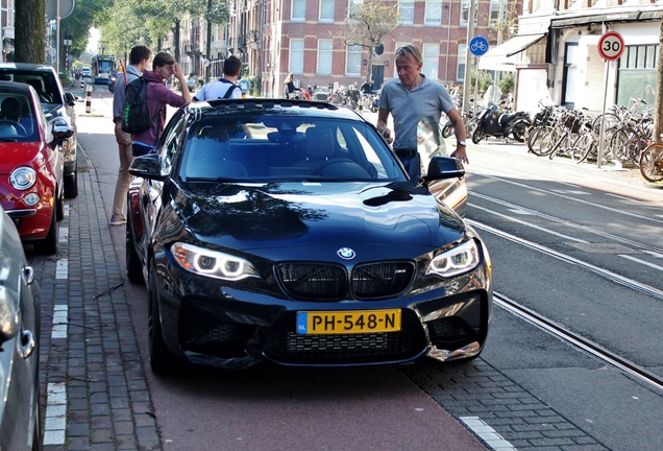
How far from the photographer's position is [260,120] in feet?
23.0

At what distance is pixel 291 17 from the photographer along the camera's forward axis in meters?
71.6

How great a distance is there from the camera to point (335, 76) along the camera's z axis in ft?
235

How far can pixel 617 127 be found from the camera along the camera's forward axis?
74.3 feet

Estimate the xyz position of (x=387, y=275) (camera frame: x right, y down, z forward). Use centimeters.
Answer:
(29, 26, 533)

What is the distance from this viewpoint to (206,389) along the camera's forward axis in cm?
557

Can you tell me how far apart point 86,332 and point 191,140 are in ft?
4.69

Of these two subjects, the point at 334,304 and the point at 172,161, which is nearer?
the point at 334,304

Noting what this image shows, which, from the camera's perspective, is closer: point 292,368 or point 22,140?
point 292,368

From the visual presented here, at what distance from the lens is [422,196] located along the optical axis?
250 inches

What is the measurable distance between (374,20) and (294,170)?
62.1 meters

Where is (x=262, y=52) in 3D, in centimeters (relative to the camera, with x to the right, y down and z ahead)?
(-536, -1333, 7969)

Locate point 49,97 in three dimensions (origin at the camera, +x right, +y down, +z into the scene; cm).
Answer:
(-388, -176, 1419)

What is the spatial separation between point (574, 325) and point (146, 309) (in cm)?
308

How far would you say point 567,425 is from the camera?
201 inches

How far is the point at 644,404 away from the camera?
5562mm

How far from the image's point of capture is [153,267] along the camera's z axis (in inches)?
227

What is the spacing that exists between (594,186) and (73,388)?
14950 mm

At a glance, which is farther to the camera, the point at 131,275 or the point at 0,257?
the point at 131,275

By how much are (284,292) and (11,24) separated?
48.4m

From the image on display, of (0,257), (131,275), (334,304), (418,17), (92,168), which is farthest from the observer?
(418,17)

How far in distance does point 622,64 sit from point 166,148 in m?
24.4

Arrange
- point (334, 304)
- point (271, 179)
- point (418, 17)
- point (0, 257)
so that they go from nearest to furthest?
point (0, 257), point (334, 304), point (271, 179), point (418, 17)
